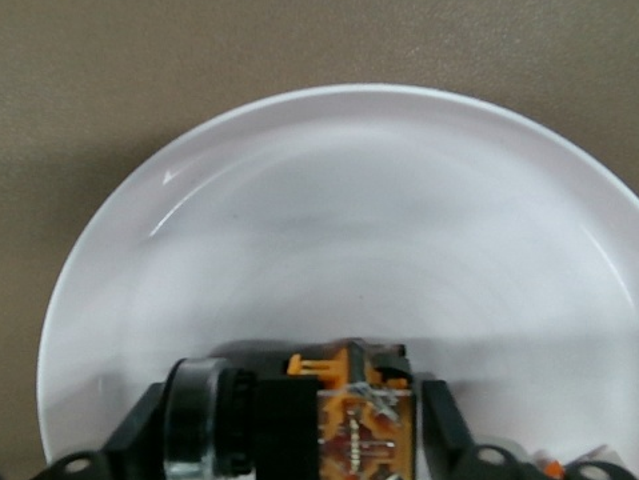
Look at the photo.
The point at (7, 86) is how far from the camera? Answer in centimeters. 14.8 cm
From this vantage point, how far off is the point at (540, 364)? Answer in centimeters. 15.1 cm
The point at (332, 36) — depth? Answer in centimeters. 13.8 cm
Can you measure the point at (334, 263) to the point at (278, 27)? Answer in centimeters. 6.7 cm
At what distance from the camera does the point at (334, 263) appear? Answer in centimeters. 14.8 cm
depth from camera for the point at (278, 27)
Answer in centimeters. 13.8 cm
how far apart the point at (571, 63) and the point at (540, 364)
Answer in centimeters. 8.6 cm
